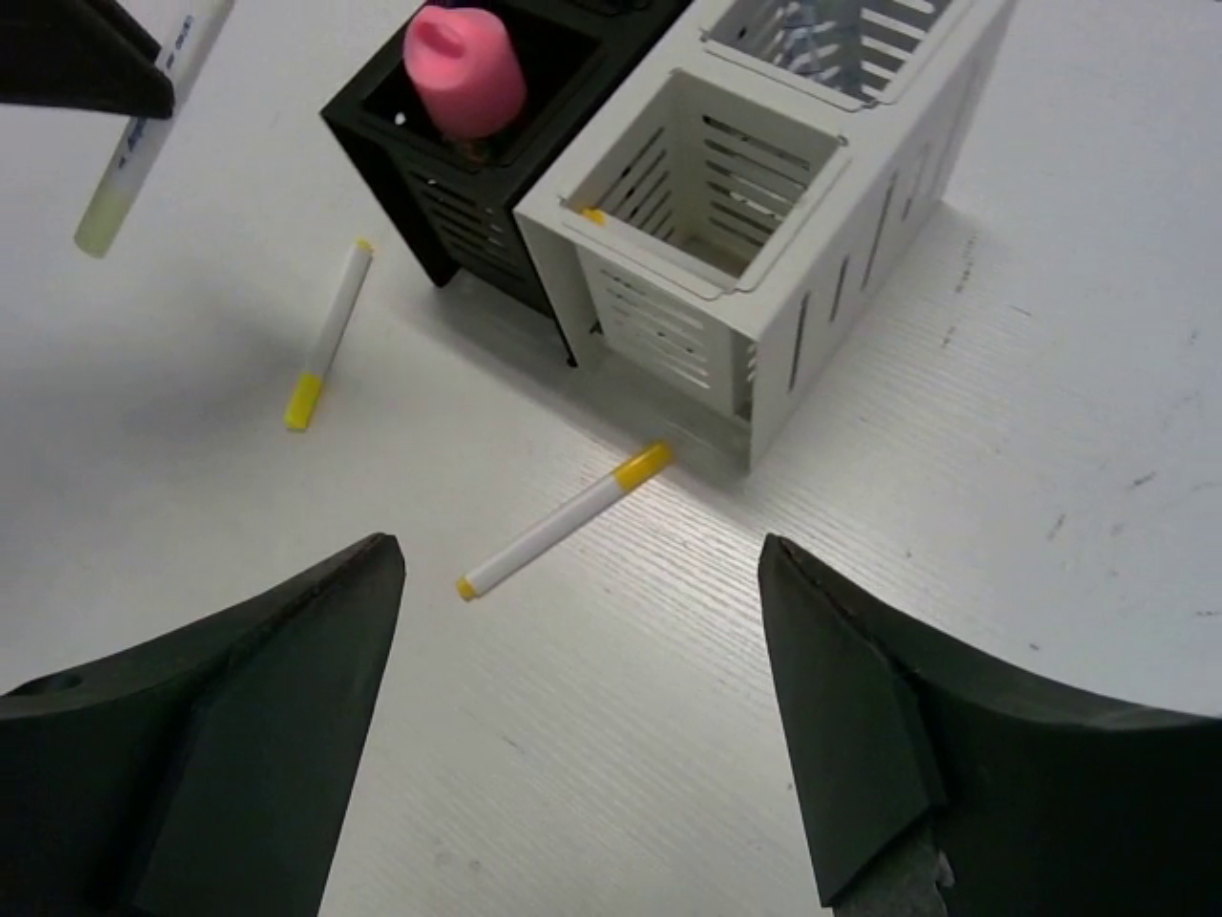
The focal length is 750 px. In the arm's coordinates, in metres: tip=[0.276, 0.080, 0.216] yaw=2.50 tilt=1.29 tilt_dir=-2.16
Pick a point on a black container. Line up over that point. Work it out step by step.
Black container: at (478, 199)
Spot straight below the gripper: (671, 681)
Error right in the picture ≈ -0.061 m
Error up in the picture ≈ 0.170 m
Picture right, in the arm's axes = (cos(yaw), sin(yaw)) = (cos(2.50), sin(2.50)) = (-0.801, 0.598)
Picture up, in the arm's axes = (-sin(yaw), cos(yaw)) = (-0.598, -0.801)
Move = error right × picture right + error up × picture up = -0.061 × (-0.801, 0.598) + 0.170 × (-0.598, -0.801) = (-0.053, -0.173) m
Goal = tip + move = (0.276, 0.080) + (-0.053, -0.173) = (0.223, -0.093) m
Distance to move = √((-0.053)² + (-0.173)²) = 0.181 m
Already lined up (within 0.02 m)? 0.181 ≥ 0.02, so no
